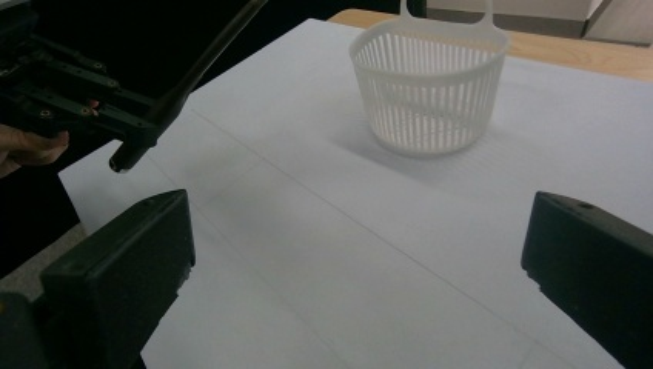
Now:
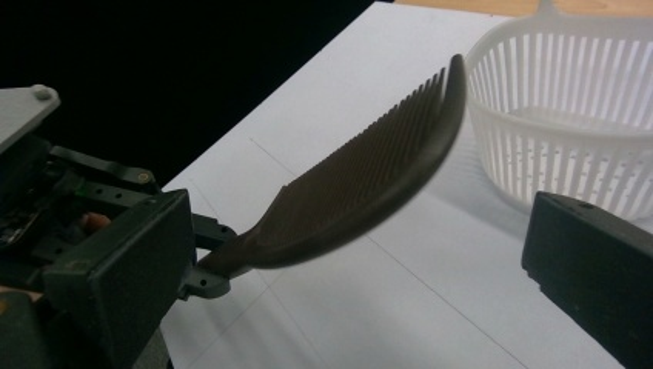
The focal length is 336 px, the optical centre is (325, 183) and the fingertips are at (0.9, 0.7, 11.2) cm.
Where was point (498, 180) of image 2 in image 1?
[377, 130]
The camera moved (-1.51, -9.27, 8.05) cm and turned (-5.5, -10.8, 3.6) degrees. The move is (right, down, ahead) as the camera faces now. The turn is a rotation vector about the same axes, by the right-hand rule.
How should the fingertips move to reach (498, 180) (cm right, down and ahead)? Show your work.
Match in image 1: (377, 130)
Lens distortion: small
Corrected for the turn = (377, 130) rotated by (5.5, 10.8, -3.6) degrees = (442, 87)
Parallax in y = 87 − 180 = -93 px
Pixels from centre = 87 − 183 = -96 px
Depth = (focal length × move down − pixels from centre × move ahead) / parallax = (336 × (-9.27) − (-96) × 8.05) / (-93) = (-3114.72 − (-772.8)) / (-93) = -2341.92 / (-93) = 25.2 cm
Right of the camera = (x − centre x) × depth / focal length = (498 − 325) × 25.2 / 336 = 13.0 cm
Down from the camera = (y − centre y) × depth / focal length = (180 − 183) × 25.2 / 336 = -0.2 cm
From the fingertips = (right, down, depth) − fingertips = (13.0, -0.2, 25.2) − (0.9, 0.7, 11.2) = (12.1, -0.9, 14.0) cm
Is that point where the fingertips would close? no
